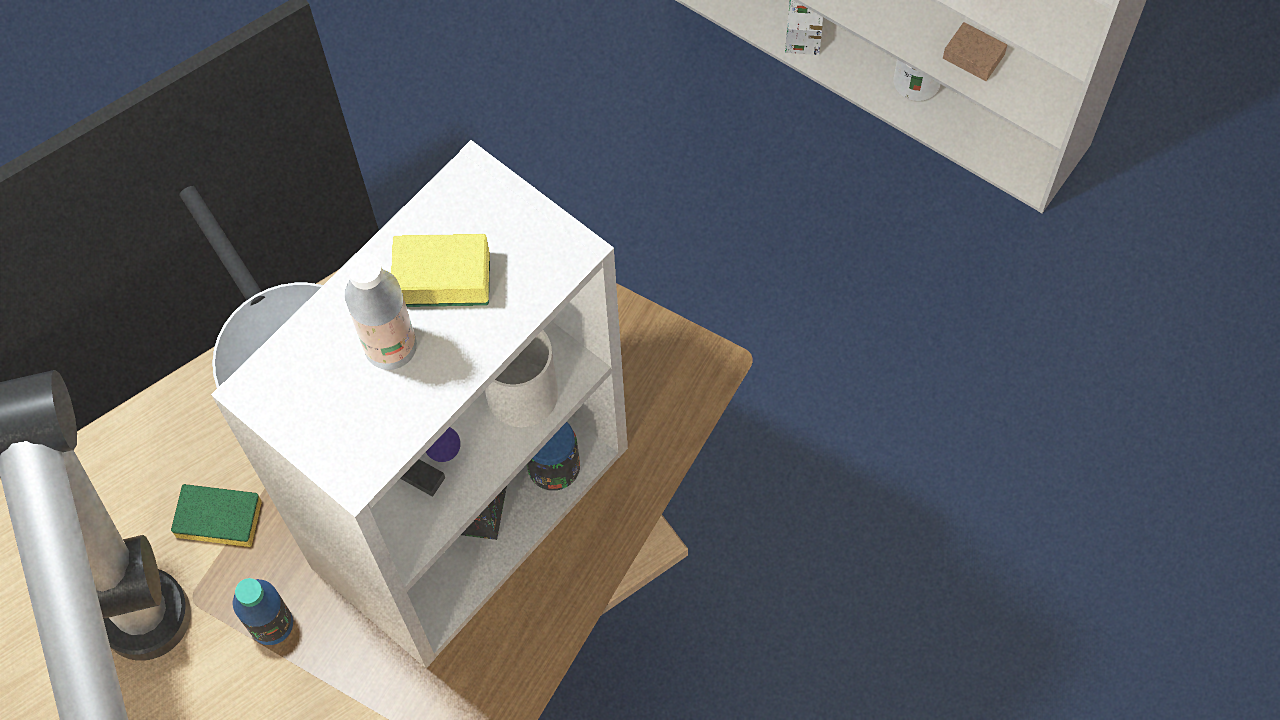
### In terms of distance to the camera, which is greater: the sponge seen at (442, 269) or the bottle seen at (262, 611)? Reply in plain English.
The bottle is farther.

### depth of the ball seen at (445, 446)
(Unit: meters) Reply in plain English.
That's 2.03 metres.

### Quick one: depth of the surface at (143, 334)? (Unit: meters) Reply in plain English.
It's about 2.85 metres away.

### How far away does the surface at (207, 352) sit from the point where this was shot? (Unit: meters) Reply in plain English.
It's roughly 2.43 metres from the lens.

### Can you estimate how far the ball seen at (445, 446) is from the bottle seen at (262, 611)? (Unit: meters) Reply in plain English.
Straight line: 0.33 metres.

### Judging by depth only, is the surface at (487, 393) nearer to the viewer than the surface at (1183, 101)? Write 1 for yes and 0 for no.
1

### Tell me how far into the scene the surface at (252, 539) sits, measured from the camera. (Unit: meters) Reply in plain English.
Roughly 2.32 metres.

